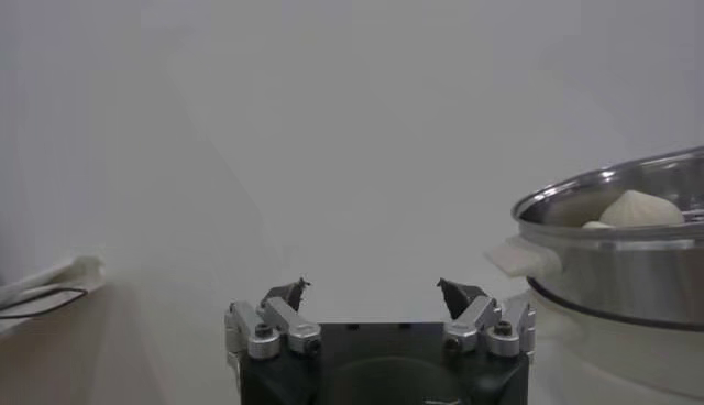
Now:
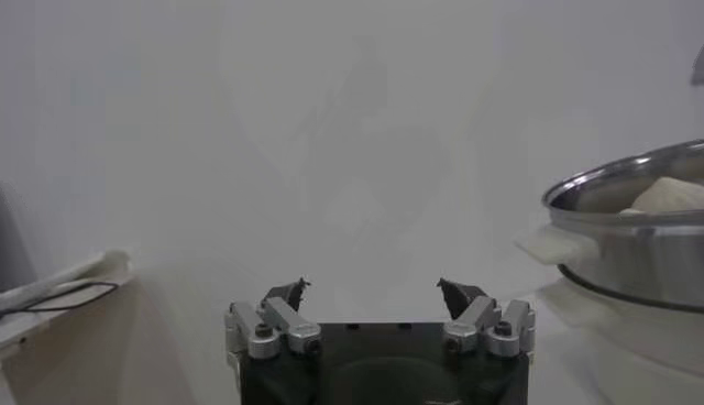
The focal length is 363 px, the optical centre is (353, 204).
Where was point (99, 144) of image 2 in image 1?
[72, 146]
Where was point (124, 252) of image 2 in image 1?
[96, 257]
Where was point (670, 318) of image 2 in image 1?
[628, 332]
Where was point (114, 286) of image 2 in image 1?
[83, 292]
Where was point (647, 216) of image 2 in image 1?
[608, 230]
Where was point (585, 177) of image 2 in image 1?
[555, 189]
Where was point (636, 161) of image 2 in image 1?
[602, 174]
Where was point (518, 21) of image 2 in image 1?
[496, 33]
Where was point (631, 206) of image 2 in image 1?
[599, 219]
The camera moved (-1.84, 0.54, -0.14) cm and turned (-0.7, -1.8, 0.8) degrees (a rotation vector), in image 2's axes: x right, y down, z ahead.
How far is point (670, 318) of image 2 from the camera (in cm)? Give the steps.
In image 1: (628, 332)
Lens distortion: small
Corrected for the turn = (628, 332) rotated by (0.7, 1.8, -0.8) degrees = (647, 326)
Parallax in x = 647 - 670 = -23 px
Pixels from centre = 647 - 353 = 294 px
Depth = (focal length × move right - pixels from centre × move ahead) / parallax = (363 × (-1.84) - 294 × (-0.14)) / (-23) = (-667.92 - (-41.16)) / (-23) = -626.76 / (-23) = 27.3 cm
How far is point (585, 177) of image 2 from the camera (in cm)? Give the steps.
In image 1: (555, 189)
Lens distortion: small
Corrected for the turn = (555, 189) rotated by (0.7, 1.8, -0.8) degrees = (570, 181)
Parallax in x = 570 - 585 = -15 px
Pixels from centre = 570 - 353 = 217 px
Depth = (focal length × move right - pixels from centre × move ahead) / parallax = (363 × (-1.84) - 217 × (-0.14)) / (-15) = (-667.92 - (-30.38)) / (-15) = -637.54 / (-15) = 42.5 cm
